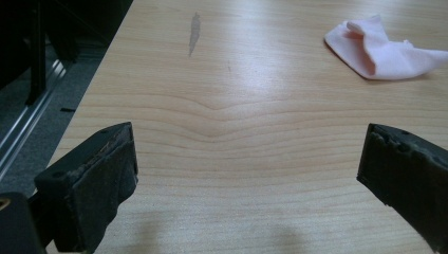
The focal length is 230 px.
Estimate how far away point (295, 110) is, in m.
0.17
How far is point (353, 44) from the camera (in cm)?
22.7
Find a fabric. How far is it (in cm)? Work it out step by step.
Location: (383, 59)
Edges: (336, 27), (422, 74)
Size in pixels = sqrt((422 - 336)**2 + (74 - 27)**2) = 98 px
Real size ~ 9.4 cm
Distance = focal length * real size / size in pixels = 230 * 9.4 / 98 = 22.1 cm
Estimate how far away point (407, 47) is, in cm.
22.2
